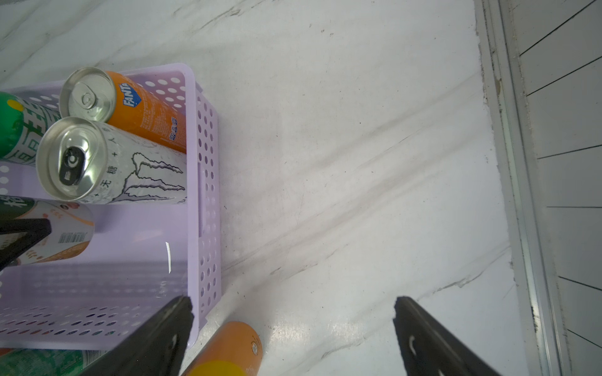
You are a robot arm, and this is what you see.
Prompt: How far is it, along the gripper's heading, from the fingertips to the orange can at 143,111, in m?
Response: 0.148 meters

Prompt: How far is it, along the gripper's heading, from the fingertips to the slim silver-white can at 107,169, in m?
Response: 0.070 meters

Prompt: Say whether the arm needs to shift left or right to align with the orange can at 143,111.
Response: left

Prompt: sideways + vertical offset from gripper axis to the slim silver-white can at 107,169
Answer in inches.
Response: 5.0 inches left, 1.4 inches up

